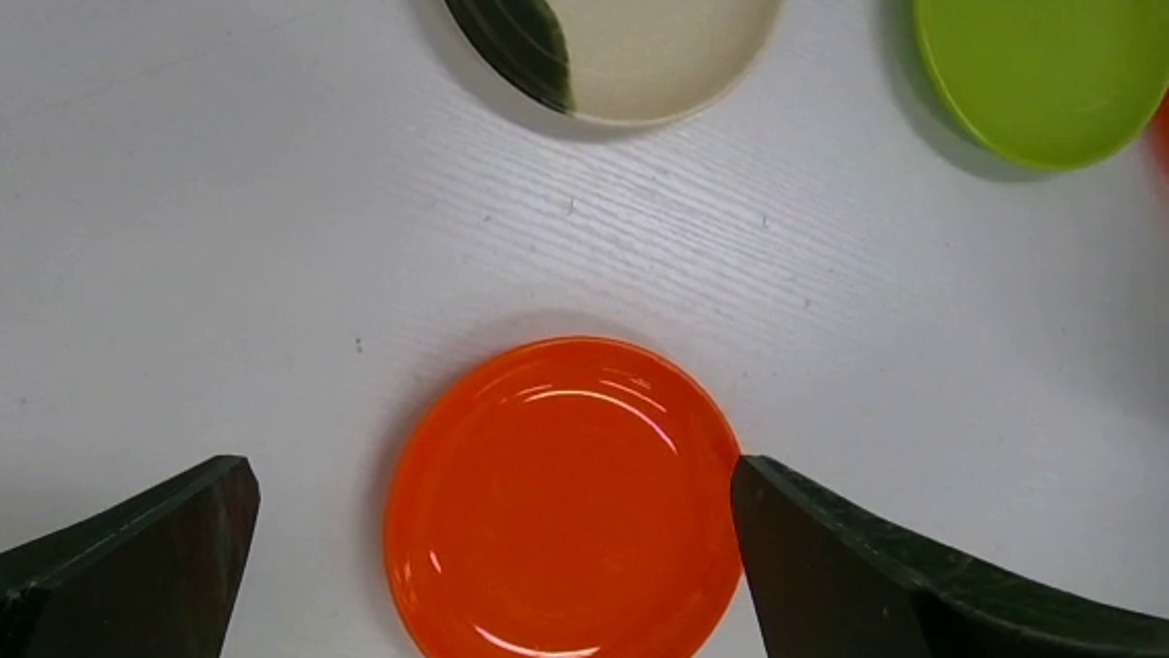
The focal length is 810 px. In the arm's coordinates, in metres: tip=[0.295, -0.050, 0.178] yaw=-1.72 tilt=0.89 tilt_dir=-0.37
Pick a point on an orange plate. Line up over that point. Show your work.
Orange plate: at (563, 520)
Spot straight below the gripper: (396, 418)
Gap right in the picture ≈ 0.065 m
Gap up in the picture ≈ -0.043 m
Picture right, in the arm's axes = (cos(yaw), sin(yaw)) = (cos(-1.72), sin(-1.72)) = (-0.149, -0.989)
Picture up, in the arm's axes = (-sin(yaw), cos(yaw)) = (0.989, -0.149)
Move = gap right × picture right + gap up × picture up = 0.065 × (-0.149, -0.989) + (-0.043) × (0.989, -0.149) = (-0.052, -0.058) m
Target = tip + move = (0.295, -0.050) + (-0.052, -0.058) = (0.243, -0.108) m
Length of the move = √((-0.052)² + (-0.058)²) = 0.078 m
Already lined up (within 0.02 m)? 0.078 ≥ 0.02, so no
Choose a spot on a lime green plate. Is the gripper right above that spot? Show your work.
Lime green plate: at (1047, 11)
Spot straight below the gripper: (396, 418)
Gap right in the picture ≈ 0.298 m
Gap up in the picture ≈ 0.179 m
Picture right, in the arm's axes = (cos(yaw), sin(yaw)) = (cos(-1.72), sin(-1.72)) = (-0.149, -0.989)
Picture up, in the arm's axes = (-sin(yaw), cos(yaw)) = (0.989, -0.149)
Move = gap right × picture right + gap up × picture up = 0.298 × (-0.149, -0.989) + 0.179 × (0.989, -0.149) = (0.133, -0.321) m
Target = tip + move = (0.295, -0.050) + (0.133, -0.321) = (0.428, -0.371) m
Length of the move = √(0.133² + (-0.321)²) = 0.347 m
Lined up (within 0.02 m)? 0.347 ≥ 0.02, so no
